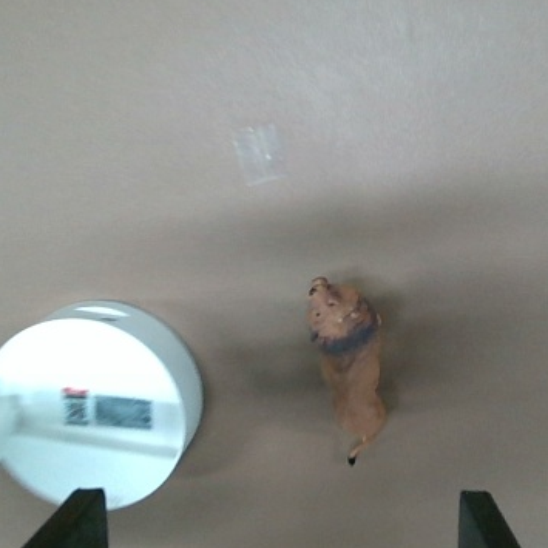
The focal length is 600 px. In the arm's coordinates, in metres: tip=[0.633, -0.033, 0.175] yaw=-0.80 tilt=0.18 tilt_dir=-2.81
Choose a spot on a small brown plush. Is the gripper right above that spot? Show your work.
Small brown plush: at (343, 321)
Going straight down, the gripper lands at: (320, 347)
Offset right in the picture ≈ 0.011 m
Offset up in the picture ≈ 0.014 m
Picture right, in the arm's axes = (cos(yaw), sin(yaw)) = (cos(-0.80), sin(-0.80)) = (0.697, -0.717)
Picture up, in the arm's axes = (-sin(yaw), cos(yaw)) = (0.717, 0.697)
Move = offset right × picture right + offset up × picture up = 0.011 × (0.697, -0.717) + 0.014 × (0.717, 0.697) = (0.018, 0.002) m
Goal = tip + move = (0.633, -0.033) + (0.018, 0.002) = (0.651, -0.031) m
Length of the move = √(0.018² + 0.002²) = 0.018 m
Lined up (within 0.02 m)? 0.018 < 0.02, so yes
